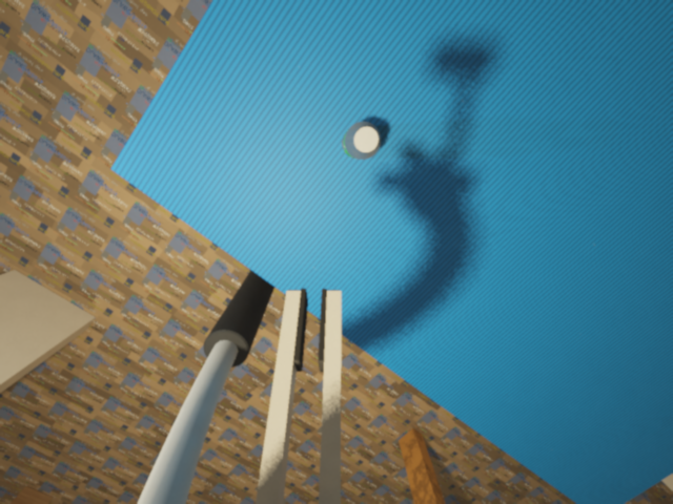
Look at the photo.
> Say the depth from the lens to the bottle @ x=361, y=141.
Roughly 37.0 centimeters
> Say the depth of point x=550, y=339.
Roughly 62.9 centimeters
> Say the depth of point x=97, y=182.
Roughly 110.9 centimeters
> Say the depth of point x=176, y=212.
Roughly 51.9 centimeters
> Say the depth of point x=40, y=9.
Roughly 93.8 centimeters
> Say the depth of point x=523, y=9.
Roughly 44.0 centimeters
